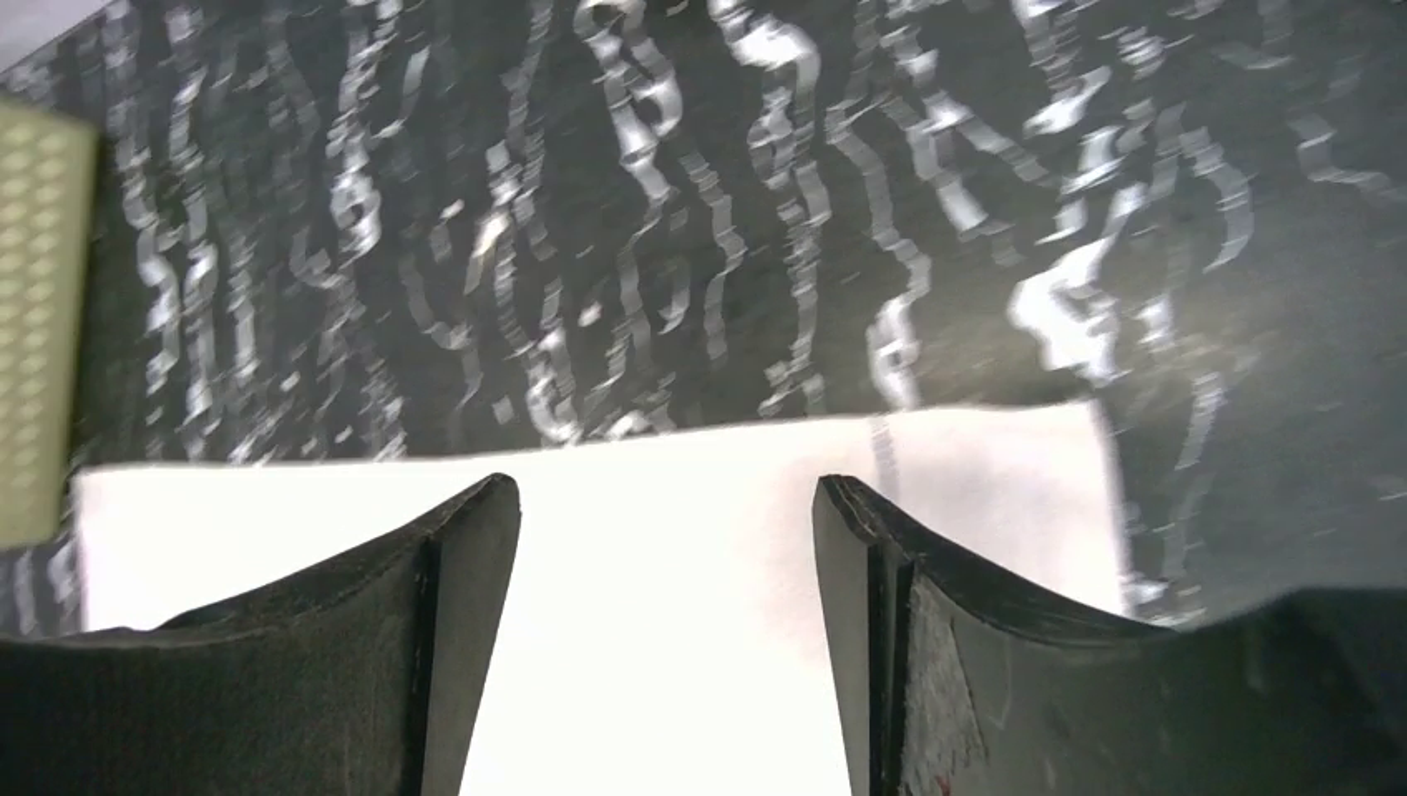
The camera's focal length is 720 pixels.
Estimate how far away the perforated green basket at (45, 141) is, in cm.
45.3
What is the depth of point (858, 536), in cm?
11.0
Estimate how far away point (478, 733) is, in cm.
32.0
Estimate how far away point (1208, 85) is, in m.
0.203
